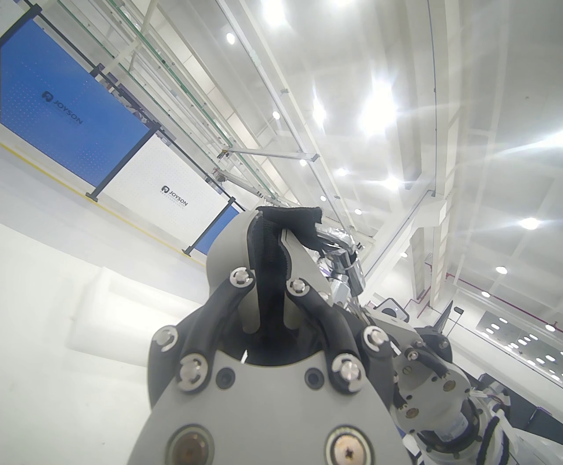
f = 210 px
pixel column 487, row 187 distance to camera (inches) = 146.3
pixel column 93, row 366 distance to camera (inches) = 10.3
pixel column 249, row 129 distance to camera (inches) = 246.6
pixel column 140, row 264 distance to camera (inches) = 83.0
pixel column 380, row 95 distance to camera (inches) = 137.9
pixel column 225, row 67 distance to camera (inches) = 188.6
